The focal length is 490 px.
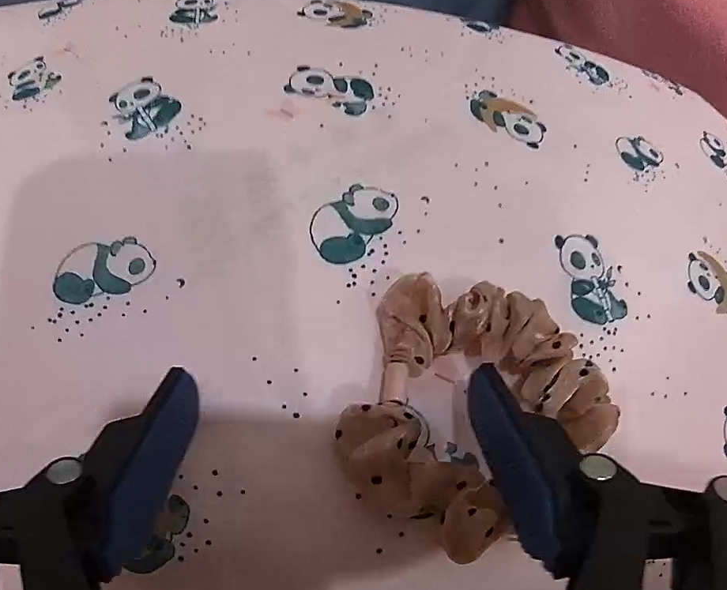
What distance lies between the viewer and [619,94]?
0.721 feet

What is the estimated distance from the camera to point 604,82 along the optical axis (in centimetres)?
22.2

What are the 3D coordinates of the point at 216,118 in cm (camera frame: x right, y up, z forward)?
(-5.3, 6.3, 16.2)

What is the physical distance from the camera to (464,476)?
107mm

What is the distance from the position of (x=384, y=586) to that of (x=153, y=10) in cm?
25.5

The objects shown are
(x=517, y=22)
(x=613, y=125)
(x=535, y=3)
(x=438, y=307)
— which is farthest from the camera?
(x=517, y=22)

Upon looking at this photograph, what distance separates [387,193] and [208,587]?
0.128 metres

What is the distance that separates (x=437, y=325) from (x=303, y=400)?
0.040 metres

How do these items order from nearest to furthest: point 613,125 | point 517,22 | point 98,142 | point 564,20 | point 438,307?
point 438,307
point 98,142
point 613,125
point 564,20
point 517,22

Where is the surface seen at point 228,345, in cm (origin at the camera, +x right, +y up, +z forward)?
(-3.6, -1.4, 12.7)

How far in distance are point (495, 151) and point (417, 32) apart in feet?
0.271

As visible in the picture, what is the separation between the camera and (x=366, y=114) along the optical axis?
6.85 inches

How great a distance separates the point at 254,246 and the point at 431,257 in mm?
54

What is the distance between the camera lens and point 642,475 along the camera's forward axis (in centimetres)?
12.6

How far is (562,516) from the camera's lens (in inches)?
2.82

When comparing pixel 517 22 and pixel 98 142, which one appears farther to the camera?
pixel 517 22

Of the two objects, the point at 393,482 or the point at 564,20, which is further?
the point at 564,20

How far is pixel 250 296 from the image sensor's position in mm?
134

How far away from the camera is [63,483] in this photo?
0.225ft

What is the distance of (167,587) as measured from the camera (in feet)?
0.314

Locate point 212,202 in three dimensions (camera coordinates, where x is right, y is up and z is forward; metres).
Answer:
(-0.047, 0.029, 0.146)

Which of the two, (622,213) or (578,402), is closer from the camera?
(578,402)

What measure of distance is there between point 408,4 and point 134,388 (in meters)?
0.460
